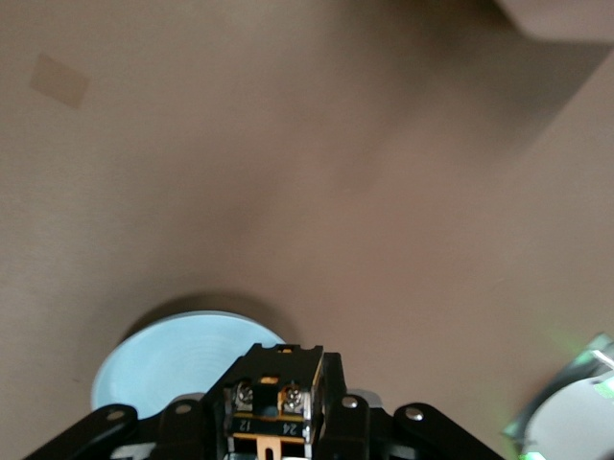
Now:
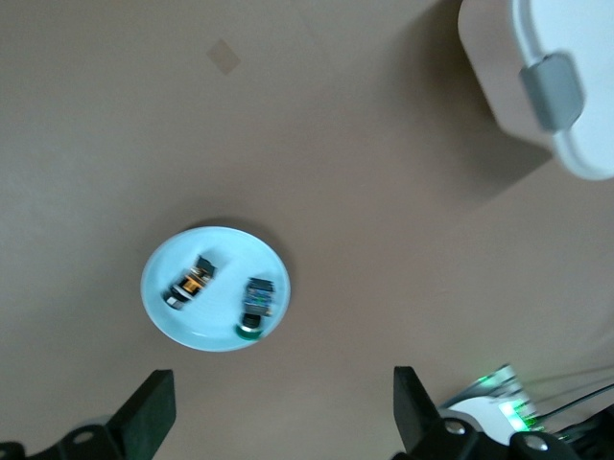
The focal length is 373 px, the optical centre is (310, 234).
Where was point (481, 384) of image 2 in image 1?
[575, 363]
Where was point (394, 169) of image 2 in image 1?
[385, 151]
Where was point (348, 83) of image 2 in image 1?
[271, 51]
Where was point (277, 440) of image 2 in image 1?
out of view
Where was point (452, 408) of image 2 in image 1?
[547, 403]
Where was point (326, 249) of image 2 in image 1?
[327, 288]
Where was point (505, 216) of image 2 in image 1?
[560, 157]
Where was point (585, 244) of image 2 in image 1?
out of view
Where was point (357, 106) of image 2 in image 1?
[298, 81]
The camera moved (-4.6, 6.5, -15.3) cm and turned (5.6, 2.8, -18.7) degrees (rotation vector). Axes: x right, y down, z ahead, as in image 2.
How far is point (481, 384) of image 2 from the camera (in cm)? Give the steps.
In image 1: (575, 363)
Lens distortion: small
Corrected for the turn = (575, 363) rotated by (-5.6, -2.8, 18.7) degrees = (500, 478)
Shift in y = 478 - 384 = 94 px
Pixels from centre = 478 - 234 = 244 px
Depth = (focal length * move down - pixels from centre * move ahead) / shift = (373 * 6.5 - 244 * (-15.3)) / 94 = (2424.5 - (-3733.2)) / 94 = 6157.7 / 94 = 65.5 cm
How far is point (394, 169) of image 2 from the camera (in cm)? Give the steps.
In image 1: (385, 151)
Lens distortion: small
Corrected for the turn = (385, 151) rotated by (-5.6, -2.8, 18.7) degrees = (382, 213)
Shift in y = 213 - 169 = 44 px
Pixels from centre = 213 - 234 = -21 px
Depth = (focal length * move down - pixels from centre * move ahead) / shift = (373 * 6.5 - (-21) * (-15.3)) / 44 = (2424.5 - 321.3) / 44 = 2103.2 / 44 = 47.8 cm
